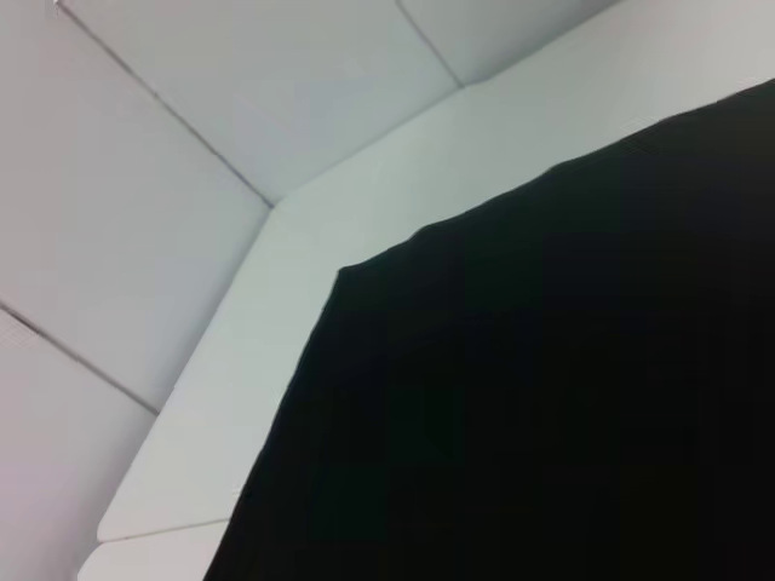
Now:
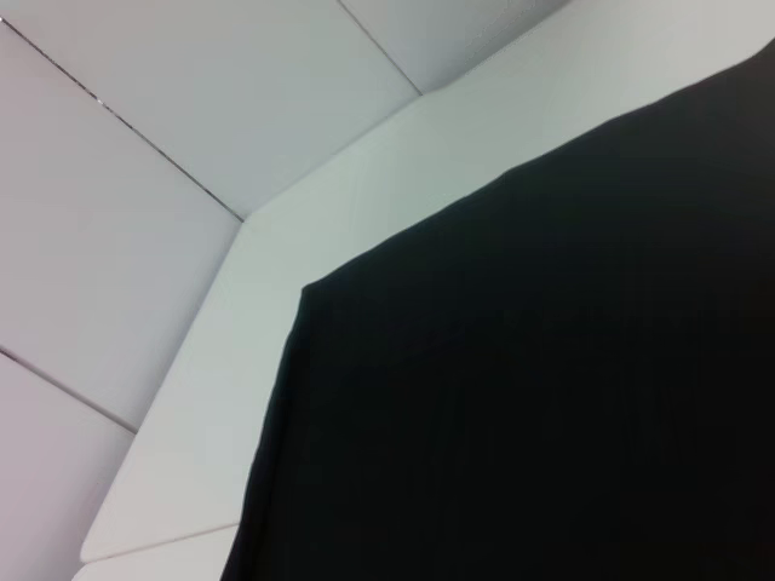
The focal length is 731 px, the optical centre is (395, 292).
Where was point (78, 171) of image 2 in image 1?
[112, 149]
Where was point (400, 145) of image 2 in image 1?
[437, 138]
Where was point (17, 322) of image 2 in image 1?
[46, 298]
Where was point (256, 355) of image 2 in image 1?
[283, 343]
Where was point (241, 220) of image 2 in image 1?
[271, 206]
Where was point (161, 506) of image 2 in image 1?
[182, 490]
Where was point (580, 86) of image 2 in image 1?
[631, 85]
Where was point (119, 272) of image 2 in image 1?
[148, 253]
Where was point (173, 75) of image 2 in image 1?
[211, 57]
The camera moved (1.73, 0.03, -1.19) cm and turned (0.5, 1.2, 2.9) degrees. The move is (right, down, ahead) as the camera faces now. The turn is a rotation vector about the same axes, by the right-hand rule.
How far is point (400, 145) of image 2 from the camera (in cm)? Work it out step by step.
In image 1: (437, 138)
Lens distortion: small
With the camera's turn undone = (437, 138) rotated by (-0.5, -1.2, -2.9) degrees = (414, 143)
Disparity in x = 414 − 400 = 14 px
Pixels from centre = 414 − 395 = 19 px
Depth = (focal length × move right − pixels from centre × move ahead) / disparity = (731 × 1.73 − 19 × (-1.19)) / 14 = (1264.63 − (-22.61)) / 14 = 1287.24 / 14 = 91.9 cm
